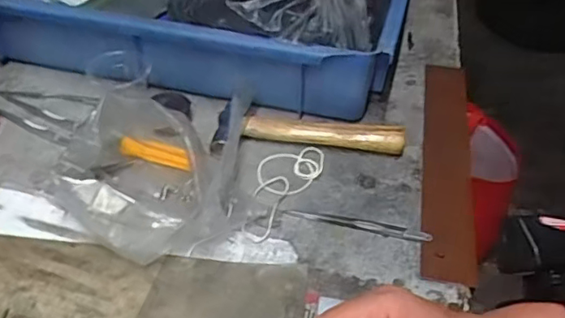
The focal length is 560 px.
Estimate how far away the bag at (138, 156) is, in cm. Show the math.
Edge pixels: (150, 64), (102, 244)
Physical span ≈ 13.8 cm
Apparent span = √((150 - 102)² + (244 - 64)²) = 186 px
Distance from the camera = focal length × physical span / apparent span = 560 × 13.8 / 186 = 41.5 cm
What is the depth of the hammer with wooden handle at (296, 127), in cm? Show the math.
Edge pixels: (217, 126), (405, 132)
Physical span ≈ 15.6 cm
Apparent span = √((405 - 217)² + (132 - 126)²) = 188 px
Distance from the camera = focal length × physical span / apparent span = 560 × 15.6 / 188 = 46.5 cm
